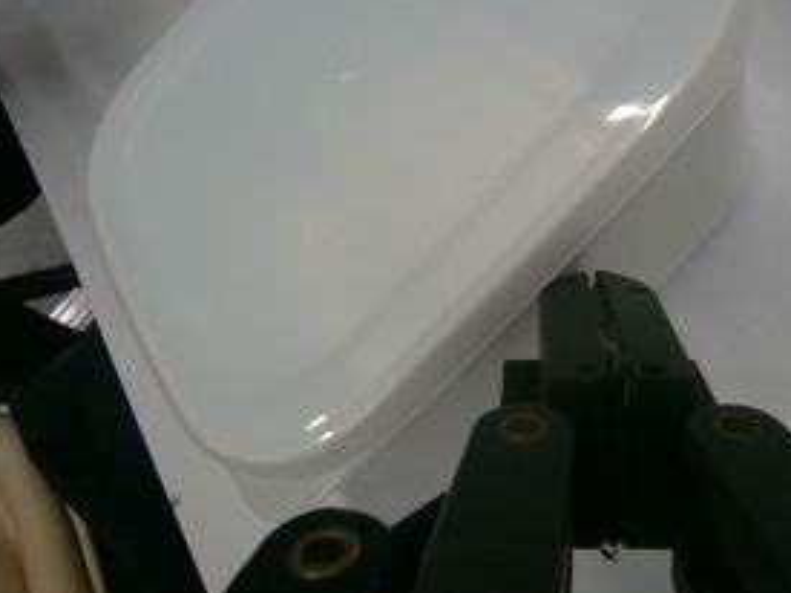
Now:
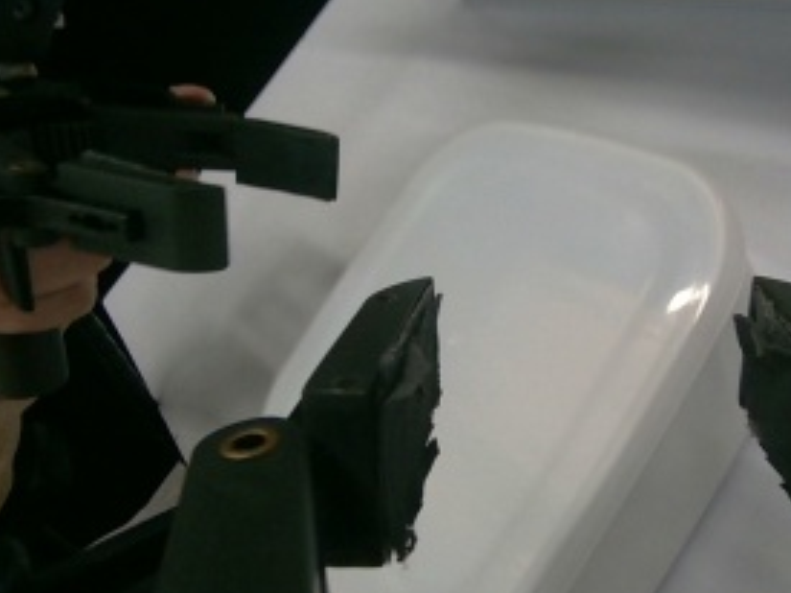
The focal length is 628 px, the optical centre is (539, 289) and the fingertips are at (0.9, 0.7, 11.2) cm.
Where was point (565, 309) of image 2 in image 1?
[488, 78]
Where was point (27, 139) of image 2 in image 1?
out of view
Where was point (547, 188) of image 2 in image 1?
out of view
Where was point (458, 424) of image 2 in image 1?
[327, 189]
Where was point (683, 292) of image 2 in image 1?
[630, 103]
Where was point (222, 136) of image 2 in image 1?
out of view
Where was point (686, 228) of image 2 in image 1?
[674, 3]
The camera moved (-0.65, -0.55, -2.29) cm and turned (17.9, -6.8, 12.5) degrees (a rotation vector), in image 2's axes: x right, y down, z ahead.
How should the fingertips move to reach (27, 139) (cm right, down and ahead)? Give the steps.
Match in image 1: out of view, so can't triangulate
Depth ≈ 19.5 cm
Right of the camera ≈ -16.1 cm
Down from the camera ≈ -4.7 cm
Offset = (right, down, depth) - fingertips = (-16.1, -4.7, 19.5) - (0.9, 0.7, 11.2) = (-17.0, -5.4, 8.3) cm
Is that point where the fingertips would close? no
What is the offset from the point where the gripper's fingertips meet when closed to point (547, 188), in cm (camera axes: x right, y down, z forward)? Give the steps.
Match in image 1: out of view, so can't triangulate
Depth ≈ 15.6 cm
Right of the camera = (x - centre x) × depth / focal length = (547 - 539) × 15.6 / 628 = 0.2 cm
Down from the camera = (y - centre y) × depth / focal length = (188 - 289) × 15.6 / 628 = -2.5 cm
Offset = (right, down, depth) - fingertips = (0.2, -2.5, 15.6) - (0.9, 0.7, 11.2) = (-0.7, -3.2, 4.4) cm
Is that point where the fingertips would close? no
